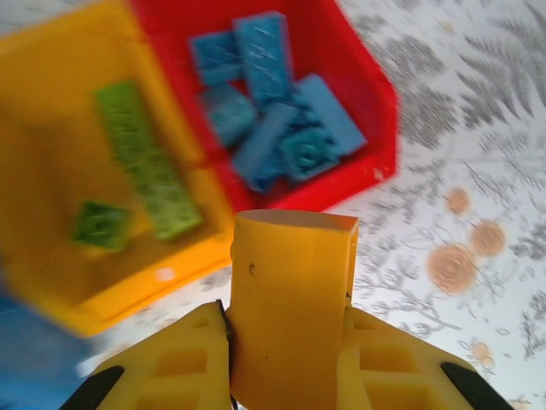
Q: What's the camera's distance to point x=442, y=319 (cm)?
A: Estimated at 25.7 cm.
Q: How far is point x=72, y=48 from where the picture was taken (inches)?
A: Approximately 8.3 in.
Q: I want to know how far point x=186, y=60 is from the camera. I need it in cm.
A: 26.2 cm or so.
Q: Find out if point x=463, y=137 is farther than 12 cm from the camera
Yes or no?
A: yes
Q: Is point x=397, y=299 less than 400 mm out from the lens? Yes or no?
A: yes
